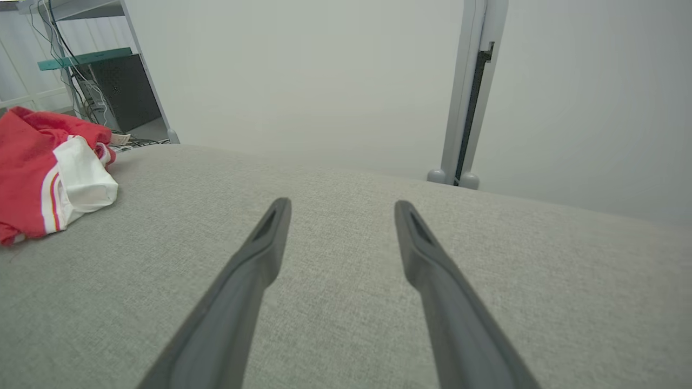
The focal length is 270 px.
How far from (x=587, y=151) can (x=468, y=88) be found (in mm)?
237

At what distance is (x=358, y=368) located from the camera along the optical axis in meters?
0.143

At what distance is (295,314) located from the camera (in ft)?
0.565

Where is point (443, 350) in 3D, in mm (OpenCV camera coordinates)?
(24, 39, 63)

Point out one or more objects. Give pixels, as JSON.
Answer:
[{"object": "garment", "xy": [38, 172]}]

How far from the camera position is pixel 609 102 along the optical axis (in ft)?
1.348

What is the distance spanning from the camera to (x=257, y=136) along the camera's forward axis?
2.597ft

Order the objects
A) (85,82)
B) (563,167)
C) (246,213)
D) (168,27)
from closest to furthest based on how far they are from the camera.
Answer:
(246,213) → (563,167) → (168,27) → (85,82)

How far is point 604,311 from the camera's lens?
0.536 ft

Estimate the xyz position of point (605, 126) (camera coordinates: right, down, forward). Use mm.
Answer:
(443, -107, 428)

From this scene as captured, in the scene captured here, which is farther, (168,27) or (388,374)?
(168,27)

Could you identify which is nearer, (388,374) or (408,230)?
(408,230)

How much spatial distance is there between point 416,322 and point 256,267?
127 millimetres

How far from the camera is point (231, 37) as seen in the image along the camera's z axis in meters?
0.662

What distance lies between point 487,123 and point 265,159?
1.382 ft

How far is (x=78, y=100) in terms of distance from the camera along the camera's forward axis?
159.9 cm

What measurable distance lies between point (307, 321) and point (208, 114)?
0.857 meters

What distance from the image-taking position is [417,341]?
154 millimetres
